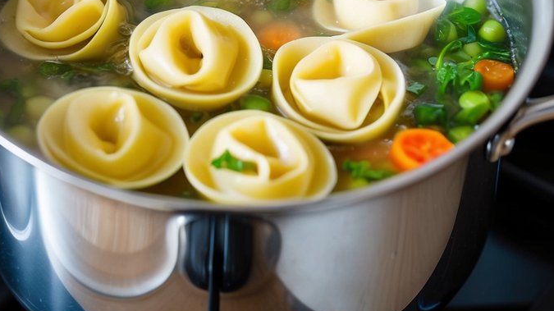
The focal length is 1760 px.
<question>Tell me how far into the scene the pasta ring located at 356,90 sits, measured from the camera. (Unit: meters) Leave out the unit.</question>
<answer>0.689</answer>
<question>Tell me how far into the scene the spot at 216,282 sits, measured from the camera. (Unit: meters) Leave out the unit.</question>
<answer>0.609</answer>
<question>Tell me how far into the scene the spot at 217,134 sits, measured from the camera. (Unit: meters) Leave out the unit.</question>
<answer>0.667</answer>
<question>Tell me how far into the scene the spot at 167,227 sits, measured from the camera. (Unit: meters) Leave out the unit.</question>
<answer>0.592</answer>
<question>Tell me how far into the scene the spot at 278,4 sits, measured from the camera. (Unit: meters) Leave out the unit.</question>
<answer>0.749</answer>
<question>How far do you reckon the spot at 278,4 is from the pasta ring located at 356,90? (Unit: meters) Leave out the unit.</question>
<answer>0.073</answer>
